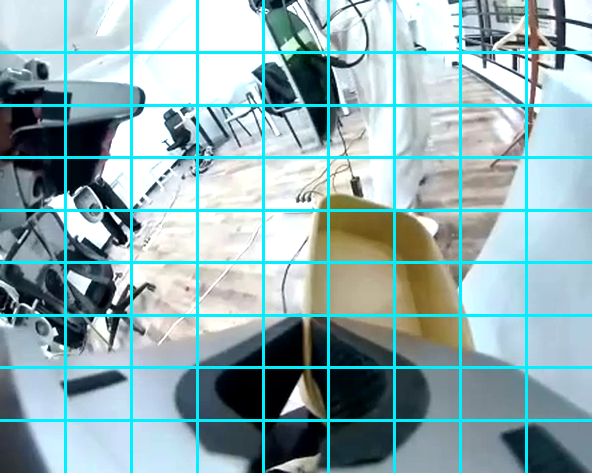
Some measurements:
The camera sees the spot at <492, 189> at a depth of 0.72 metres.
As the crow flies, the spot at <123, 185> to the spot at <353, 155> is 3.98 metres.
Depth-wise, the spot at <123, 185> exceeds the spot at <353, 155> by 1.67 metres.
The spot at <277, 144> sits 2.13 metres from the camera.
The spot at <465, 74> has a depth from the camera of 1.48 metres.
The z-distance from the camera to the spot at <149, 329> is 1.21 metres.
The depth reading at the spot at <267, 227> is 1.29 metres.
